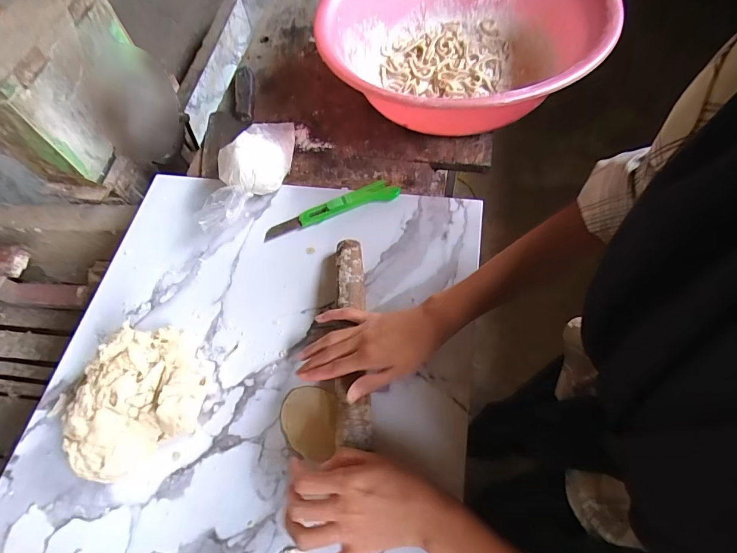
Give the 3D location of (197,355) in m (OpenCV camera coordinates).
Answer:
(-0.205, 0.095, 0.475)

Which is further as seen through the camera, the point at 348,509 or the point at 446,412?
the point at 446,412

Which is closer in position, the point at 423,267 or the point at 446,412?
the point at 446,412

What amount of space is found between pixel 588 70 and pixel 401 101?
0.764 feet

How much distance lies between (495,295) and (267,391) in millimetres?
273

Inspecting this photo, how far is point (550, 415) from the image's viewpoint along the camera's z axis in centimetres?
45.8

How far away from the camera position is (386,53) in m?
0.701

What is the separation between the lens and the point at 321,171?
59.5 cm

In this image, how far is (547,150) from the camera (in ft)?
5.262

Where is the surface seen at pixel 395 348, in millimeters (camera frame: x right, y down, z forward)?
(27, 71, 390)

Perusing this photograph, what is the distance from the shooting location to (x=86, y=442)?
15.63 inches

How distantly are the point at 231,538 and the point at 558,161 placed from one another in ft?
5.713

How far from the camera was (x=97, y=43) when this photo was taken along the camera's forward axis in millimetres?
826

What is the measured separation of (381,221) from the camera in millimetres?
533

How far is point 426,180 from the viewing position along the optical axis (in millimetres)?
577

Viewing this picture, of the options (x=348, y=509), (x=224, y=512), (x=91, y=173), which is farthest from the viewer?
(x=91, y=173)

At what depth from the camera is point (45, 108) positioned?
732mm

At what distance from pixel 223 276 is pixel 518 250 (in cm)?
36.4

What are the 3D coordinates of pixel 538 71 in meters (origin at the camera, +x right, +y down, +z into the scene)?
(0.274, -0.331, 0.637)

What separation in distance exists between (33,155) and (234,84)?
45.5 cm

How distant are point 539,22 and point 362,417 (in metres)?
0.687

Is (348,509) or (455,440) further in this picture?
(455,440)

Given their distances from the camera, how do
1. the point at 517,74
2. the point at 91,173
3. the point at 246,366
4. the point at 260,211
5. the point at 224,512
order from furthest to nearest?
the point at 91,173 → the point at 517,74 → the point at 260,211 → the point at 246,366 → the point at 224,512
